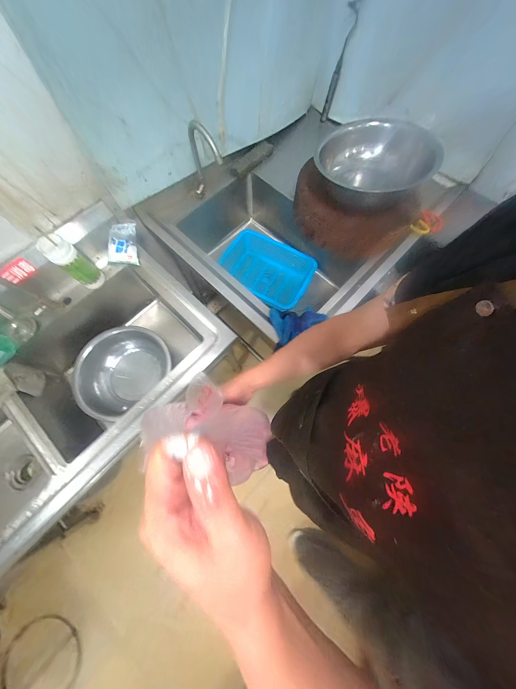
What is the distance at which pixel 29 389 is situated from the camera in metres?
0.681

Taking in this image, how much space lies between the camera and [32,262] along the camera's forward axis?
64.5 cm

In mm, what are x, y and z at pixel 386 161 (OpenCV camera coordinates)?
(433, -615, 735)

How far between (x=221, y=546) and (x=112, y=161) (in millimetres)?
924

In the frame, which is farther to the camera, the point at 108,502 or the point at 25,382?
the point at 108,502

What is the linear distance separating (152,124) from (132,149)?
91 mm

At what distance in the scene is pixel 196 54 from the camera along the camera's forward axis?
24.36 inches

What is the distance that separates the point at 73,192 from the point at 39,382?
1.973 feet

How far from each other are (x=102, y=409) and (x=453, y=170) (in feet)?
5.190

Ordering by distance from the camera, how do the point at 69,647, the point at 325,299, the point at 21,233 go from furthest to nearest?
1. the point at 69,647
2. the point at 325,299
3. the point at 21,233

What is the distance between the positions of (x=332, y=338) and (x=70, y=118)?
0.811 meters

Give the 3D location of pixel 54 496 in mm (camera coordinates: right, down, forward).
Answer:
(-540, 405, 580)

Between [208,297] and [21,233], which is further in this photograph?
[208,297]

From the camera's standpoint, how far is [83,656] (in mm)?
1128

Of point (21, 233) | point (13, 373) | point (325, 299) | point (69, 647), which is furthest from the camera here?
point (69, 647)

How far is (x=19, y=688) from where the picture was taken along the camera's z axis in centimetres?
101.5

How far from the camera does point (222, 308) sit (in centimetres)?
131.0

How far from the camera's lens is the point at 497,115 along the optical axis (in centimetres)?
71.1

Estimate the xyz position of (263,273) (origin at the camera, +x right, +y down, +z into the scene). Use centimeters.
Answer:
(2.7, -34.3, 105.4)

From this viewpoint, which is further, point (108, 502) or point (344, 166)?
point (108, 502)

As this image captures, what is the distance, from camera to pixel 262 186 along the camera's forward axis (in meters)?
0.944

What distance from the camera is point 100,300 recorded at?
0.905 m

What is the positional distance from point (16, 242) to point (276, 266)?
2.873 feet
